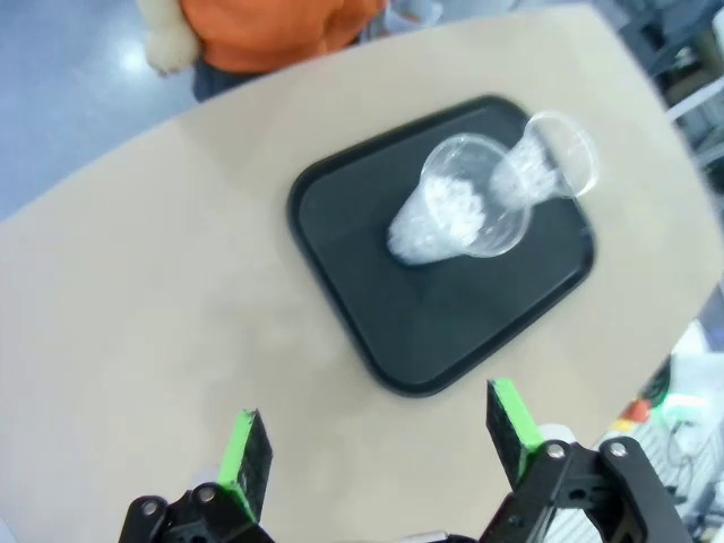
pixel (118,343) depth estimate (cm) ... 35.6
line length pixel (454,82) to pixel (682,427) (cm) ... 74.5
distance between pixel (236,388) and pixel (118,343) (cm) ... 13.3
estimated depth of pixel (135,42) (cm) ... 117.4
